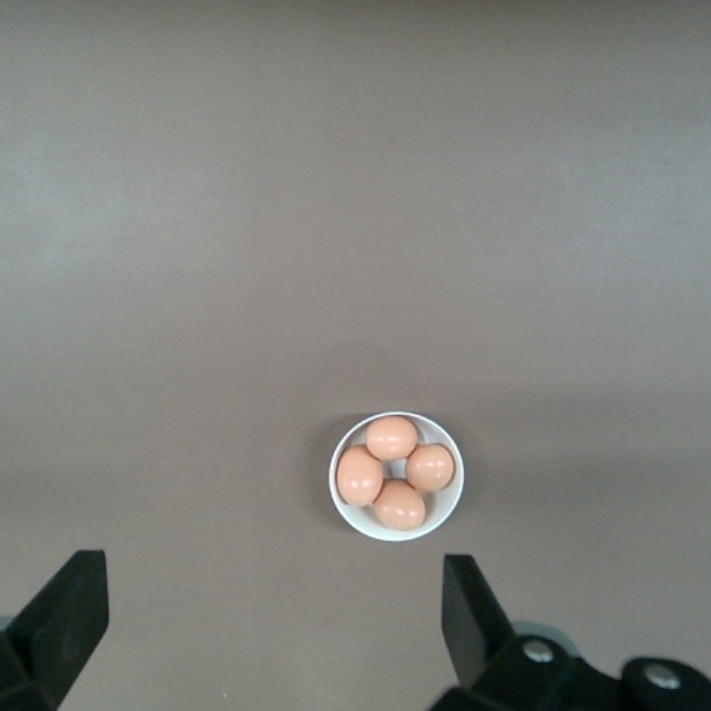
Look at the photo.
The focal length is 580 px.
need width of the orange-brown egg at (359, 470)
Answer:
Just about 4.0cm.
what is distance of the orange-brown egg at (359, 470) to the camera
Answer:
Roughly 50.4cm from the viewpoint.
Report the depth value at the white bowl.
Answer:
Maybe 51.9cm.
